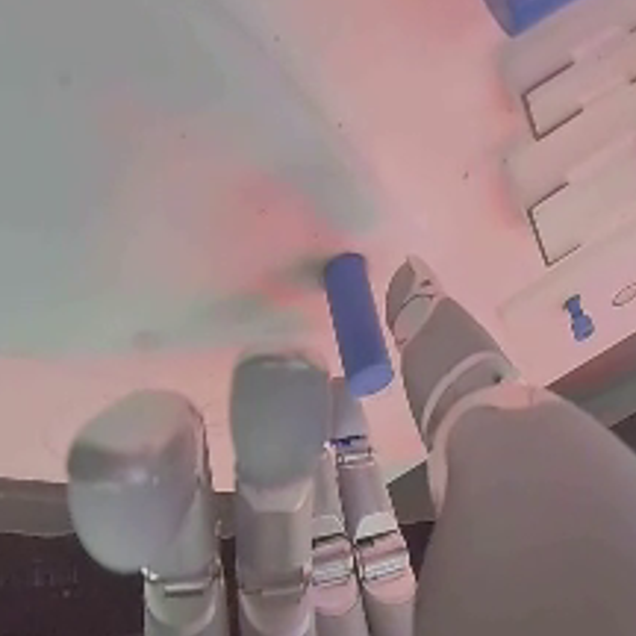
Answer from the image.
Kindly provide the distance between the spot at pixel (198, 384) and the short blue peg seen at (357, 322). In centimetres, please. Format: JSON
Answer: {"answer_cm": 10.2}
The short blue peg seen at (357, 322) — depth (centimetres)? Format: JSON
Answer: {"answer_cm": 13.4}
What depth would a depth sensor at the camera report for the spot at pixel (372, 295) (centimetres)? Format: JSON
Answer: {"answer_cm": 14.2}
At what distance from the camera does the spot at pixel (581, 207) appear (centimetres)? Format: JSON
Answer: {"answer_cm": 13.2}
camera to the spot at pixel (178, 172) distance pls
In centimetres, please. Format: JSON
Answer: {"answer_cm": 12.3}
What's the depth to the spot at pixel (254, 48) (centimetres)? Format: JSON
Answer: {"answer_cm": 10.2}
